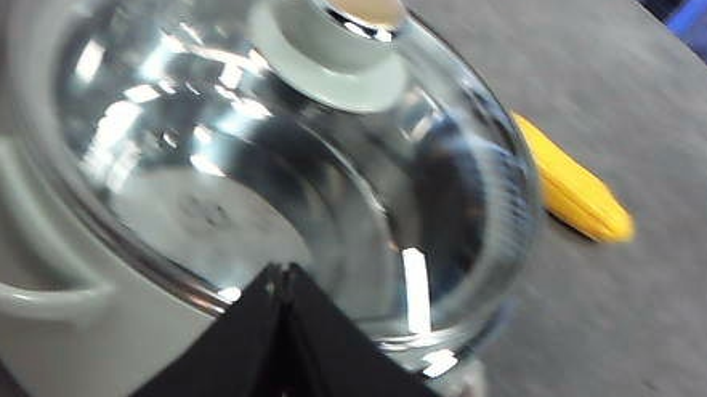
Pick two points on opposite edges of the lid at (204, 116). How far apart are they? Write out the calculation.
Physical span ≈ 23.6 cm
Edge pixels: (10, 72), (535, 193)
Span in the image = √((535 − 10)² + (193 − 72)²) = 539 px
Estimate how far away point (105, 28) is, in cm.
33.9
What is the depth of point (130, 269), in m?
0.23
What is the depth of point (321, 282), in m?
0.39
